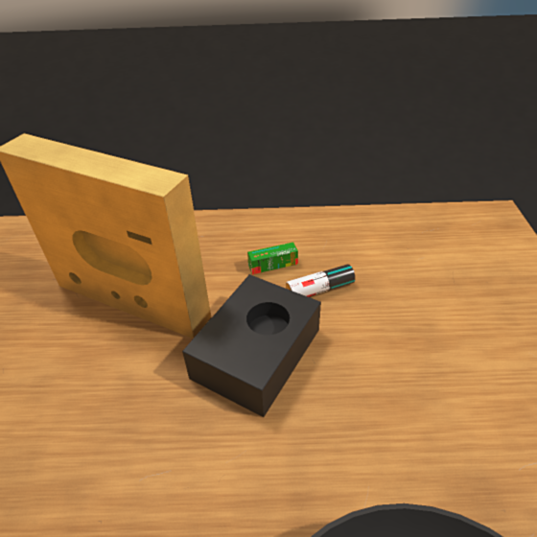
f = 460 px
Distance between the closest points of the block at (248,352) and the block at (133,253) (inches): 1 inch
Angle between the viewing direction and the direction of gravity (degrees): 47 degrees
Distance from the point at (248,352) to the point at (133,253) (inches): 5 inches
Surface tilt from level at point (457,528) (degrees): 65 degrees
